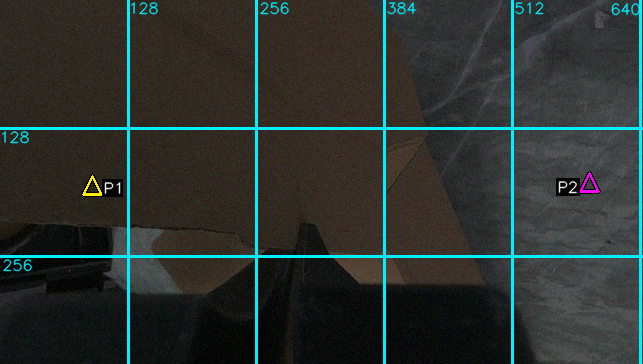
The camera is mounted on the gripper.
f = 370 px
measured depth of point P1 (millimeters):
73
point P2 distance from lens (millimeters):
210
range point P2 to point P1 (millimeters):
241
